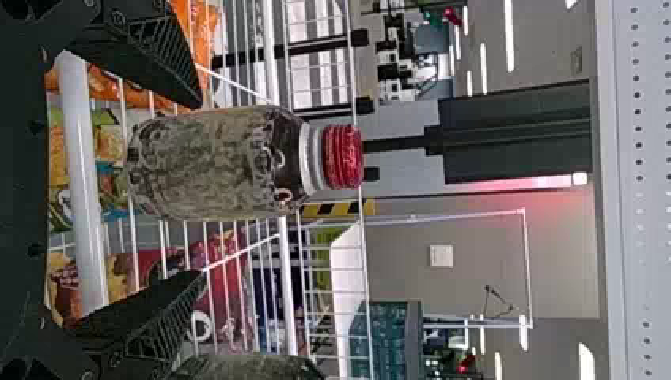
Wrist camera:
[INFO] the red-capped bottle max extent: 0.128 m.
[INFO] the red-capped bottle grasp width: 0.060 m.
